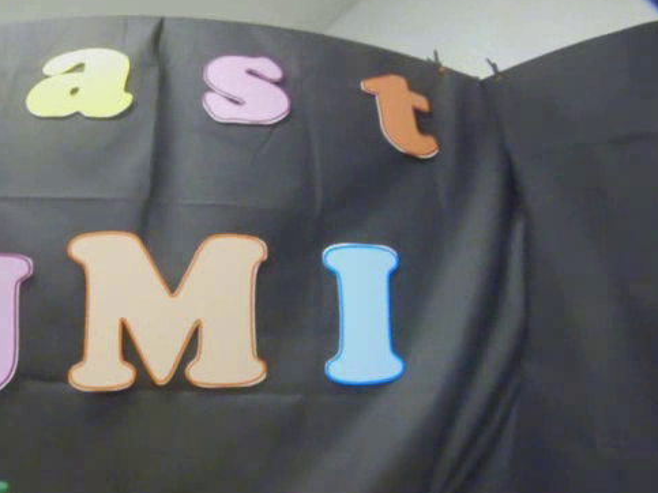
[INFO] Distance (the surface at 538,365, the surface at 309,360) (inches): 20.5
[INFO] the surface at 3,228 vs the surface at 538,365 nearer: surface at 3,228
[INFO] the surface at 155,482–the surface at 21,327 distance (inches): 15.8
